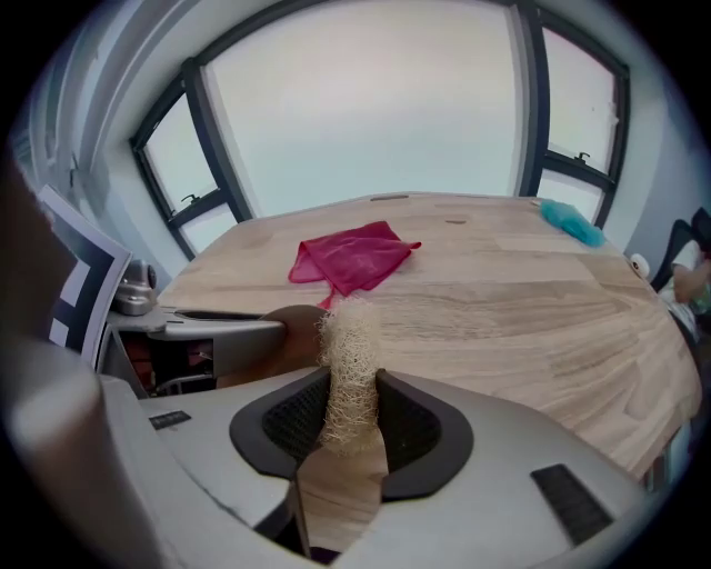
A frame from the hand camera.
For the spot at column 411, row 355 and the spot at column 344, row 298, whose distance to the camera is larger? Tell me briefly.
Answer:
The spot at column 344, row 298.
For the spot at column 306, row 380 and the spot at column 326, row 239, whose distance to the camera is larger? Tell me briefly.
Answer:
The spot at column 326, row 239.
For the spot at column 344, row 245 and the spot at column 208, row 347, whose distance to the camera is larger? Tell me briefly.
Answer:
The spot at column 344, row 245.
